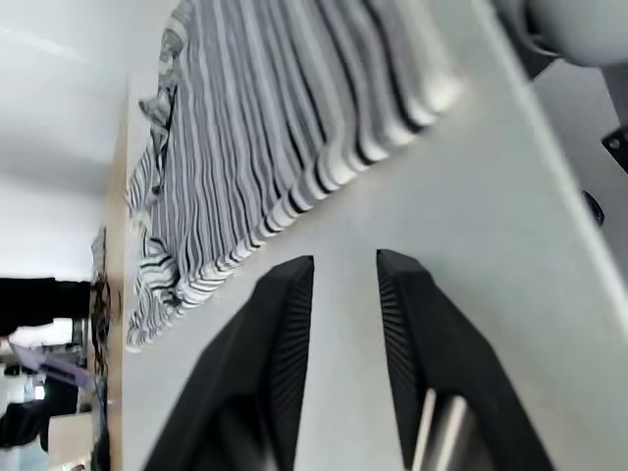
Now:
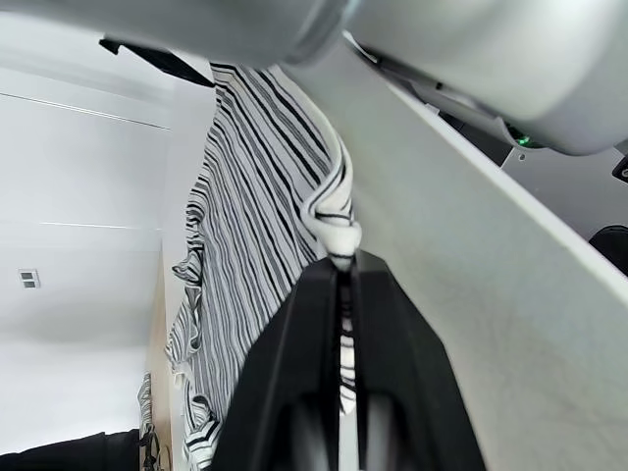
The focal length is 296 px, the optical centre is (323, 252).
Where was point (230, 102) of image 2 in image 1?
out of view
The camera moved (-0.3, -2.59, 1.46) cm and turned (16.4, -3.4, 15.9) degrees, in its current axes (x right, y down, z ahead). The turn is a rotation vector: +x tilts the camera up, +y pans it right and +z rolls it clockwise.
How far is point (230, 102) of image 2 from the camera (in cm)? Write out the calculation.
Match in image 1: out of view, so can't triangulate
Depth: about 21.2 cm
